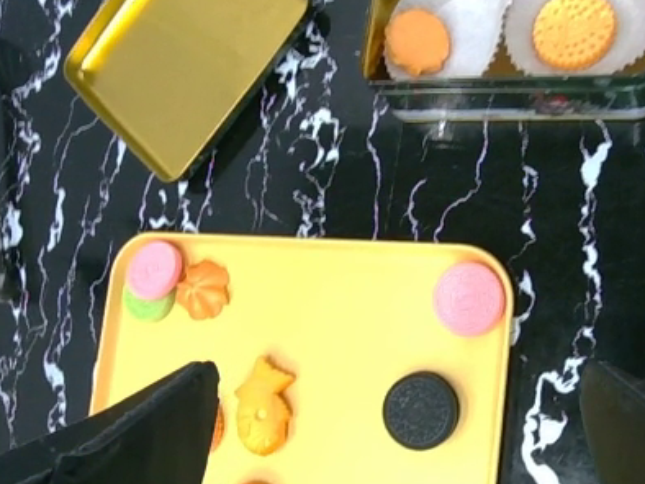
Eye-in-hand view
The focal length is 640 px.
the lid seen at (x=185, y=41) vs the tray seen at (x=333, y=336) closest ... the tray
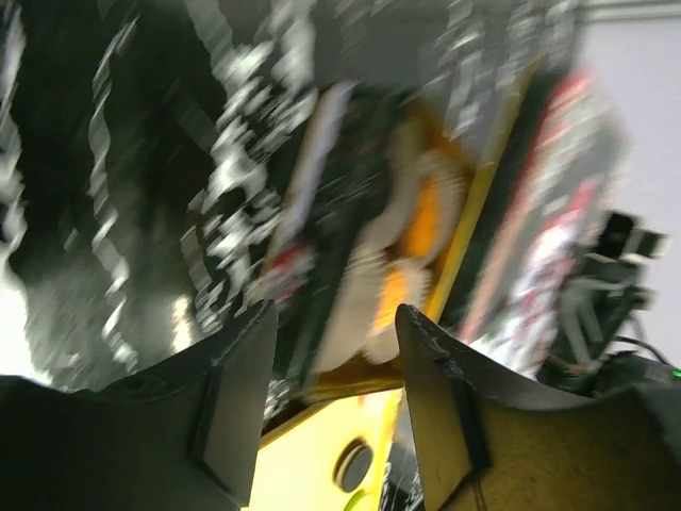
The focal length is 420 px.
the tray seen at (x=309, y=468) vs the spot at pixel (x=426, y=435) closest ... the spot at pixel (x=426, y=435)
